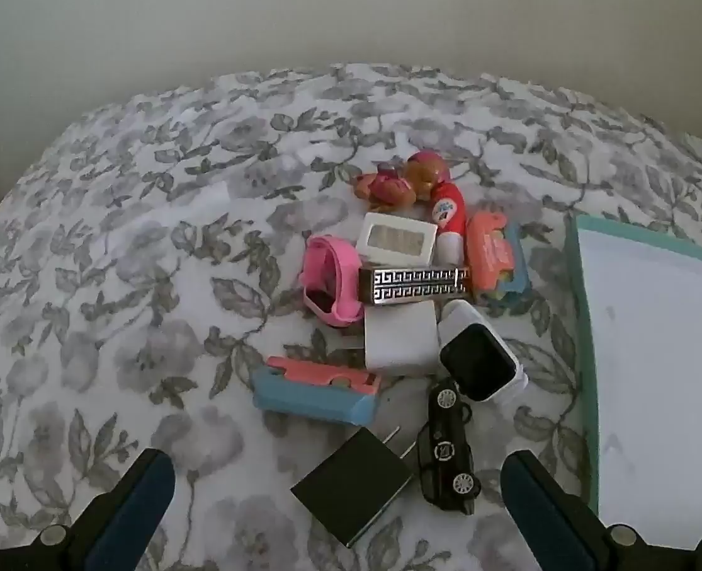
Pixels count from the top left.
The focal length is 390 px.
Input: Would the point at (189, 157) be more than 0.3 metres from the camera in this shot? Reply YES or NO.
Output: YES
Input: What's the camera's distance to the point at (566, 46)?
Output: The camera is 41.6 centimetres from the point at (566, 46).
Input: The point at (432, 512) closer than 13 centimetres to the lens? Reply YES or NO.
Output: NO
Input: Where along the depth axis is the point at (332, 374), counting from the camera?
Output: Around 21.2 centimetres.
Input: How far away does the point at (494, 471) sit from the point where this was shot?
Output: About 18.8 centimetres.
